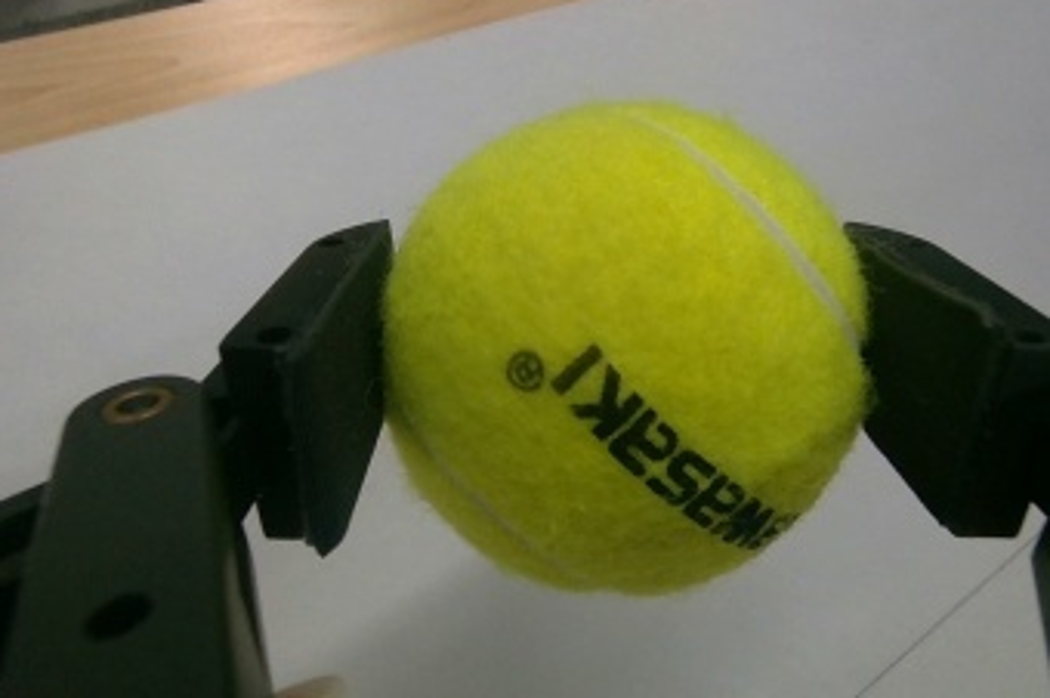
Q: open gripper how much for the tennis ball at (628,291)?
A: 65 mm.
